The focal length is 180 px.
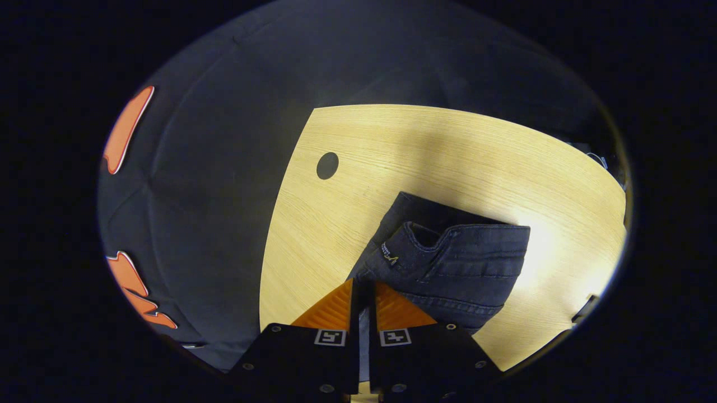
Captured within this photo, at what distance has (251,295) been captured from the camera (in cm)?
40.5

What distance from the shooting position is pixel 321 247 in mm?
287

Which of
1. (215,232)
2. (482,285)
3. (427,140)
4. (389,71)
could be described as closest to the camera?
(482,285)

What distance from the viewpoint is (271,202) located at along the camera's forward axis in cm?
37.4

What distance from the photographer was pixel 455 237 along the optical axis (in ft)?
0.507

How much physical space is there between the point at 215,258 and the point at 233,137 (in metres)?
0.283

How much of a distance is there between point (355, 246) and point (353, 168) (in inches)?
5.33

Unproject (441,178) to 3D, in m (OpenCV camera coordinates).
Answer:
(0.099, -0.037, 0.199)

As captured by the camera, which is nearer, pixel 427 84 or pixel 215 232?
pixel 215 232

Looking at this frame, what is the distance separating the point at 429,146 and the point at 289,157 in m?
0.292

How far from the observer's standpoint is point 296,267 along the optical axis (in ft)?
1.047

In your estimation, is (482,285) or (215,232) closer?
(482,285)

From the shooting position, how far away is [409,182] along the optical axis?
0.729ft

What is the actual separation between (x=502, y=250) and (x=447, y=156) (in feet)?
0.463

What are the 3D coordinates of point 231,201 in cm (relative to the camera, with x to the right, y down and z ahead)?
(-24.8, -0.9, 28.2)

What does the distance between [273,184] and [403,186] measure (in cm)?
27.8

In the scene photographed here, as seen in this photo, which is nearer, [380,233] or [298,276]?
[380,233]

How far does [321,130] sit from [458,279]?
0.368 meters

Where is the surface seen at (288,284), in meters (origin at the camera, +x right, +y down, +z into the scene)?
(-0.156, 0.194, 0.334)

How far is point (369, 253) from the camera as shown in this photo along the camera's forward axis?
0.231 m

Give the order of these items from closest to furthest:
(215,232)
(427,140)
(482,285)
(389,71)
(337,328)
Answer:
1. (337,328)
2. (482,285)
3. (427,140)
4. (215,232)
5. (389,71)

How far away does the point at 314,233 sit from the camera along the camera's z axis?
30.0cm

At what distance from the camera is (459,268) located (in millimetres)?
147
